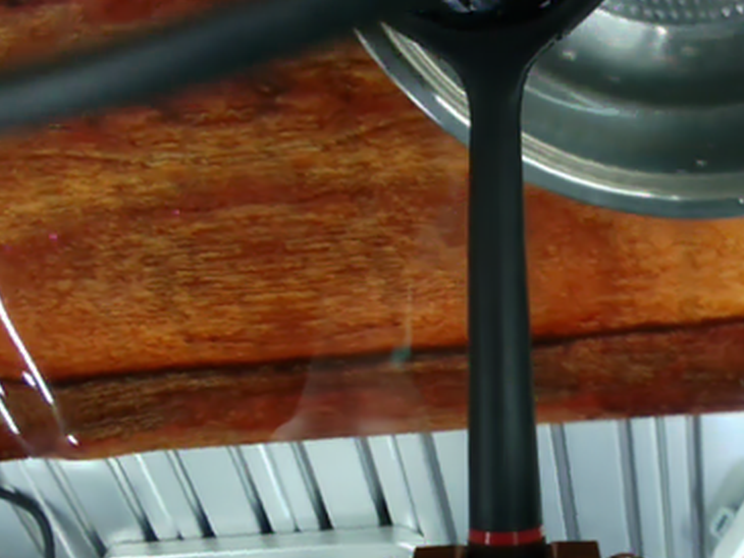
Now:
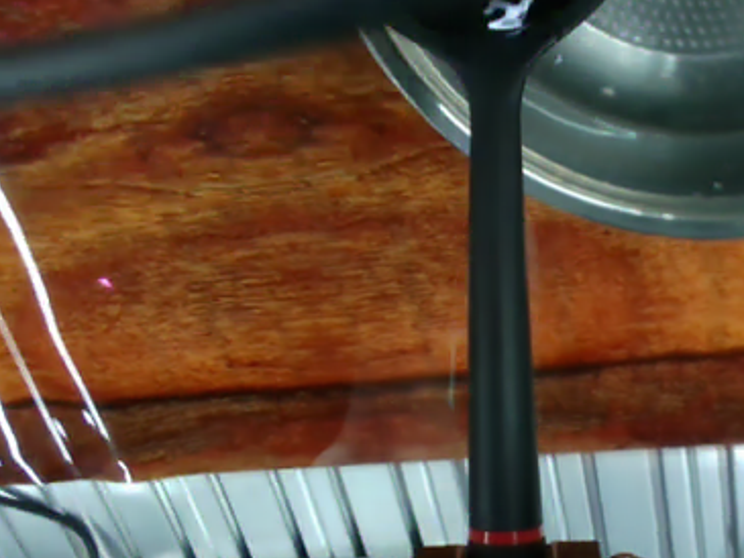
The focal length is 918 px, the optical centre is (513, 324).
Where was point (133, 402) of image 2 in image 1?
[86, 378]
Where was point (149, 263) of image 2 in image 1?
[102, 236]
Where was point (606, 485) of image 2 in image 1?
[574, 451]
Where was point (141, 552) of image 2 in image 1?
[97, 529]
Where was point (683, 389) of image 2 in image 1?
[654, 360]
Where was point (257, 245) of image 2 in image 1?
[217, 217]
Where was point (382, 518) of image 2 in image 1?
[347, 490]
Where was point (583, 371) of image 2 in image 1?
[554, 343]
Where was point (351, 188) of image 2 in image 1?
[316, 159]
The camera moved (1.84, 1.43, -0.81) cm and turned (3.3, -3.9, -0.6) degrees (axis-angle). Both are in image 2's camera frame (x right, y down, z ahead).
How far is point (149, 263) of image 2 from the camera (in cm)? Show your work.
Same point in image 1: (102, 236)
Lens distortion: small
Without the rotation = (102, 236) rotated by (-3.3, 3.9, 0.6) degrees = (177, 287)
Disparity in x = 177 - 149 = 28 px
Pixels from centre = 177 - 513 = -336 px
Depth = (focal length * move right - pixels from centre * move ahead) / disparity = (918 * 1.84 - (-336) * (-0.81)) / 28 = (1689.12 - 272.16) / 28 = 1416.96 / 28 = 50.6 cm
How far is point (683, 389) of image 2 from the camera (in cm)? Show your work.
Same point in image 1: (654, 360)
Lens distortion: small
Without the rotation = (654, 360) rotated by (-3.3, 3.9, 0.6) degrees = (719, 416)
Disparity in x = 719 - 683 = 36 px
Pixels from centre = 719 - 513 = 206 px
Depth = (focal length * move right - pixels from centre * move ahead) / disparity = (918 * 1.84 - 206 * (-0.81)) / 36 = (1689.12 - (-166.86)) / 36 = 1855.98 / 36 = 51.6 cm
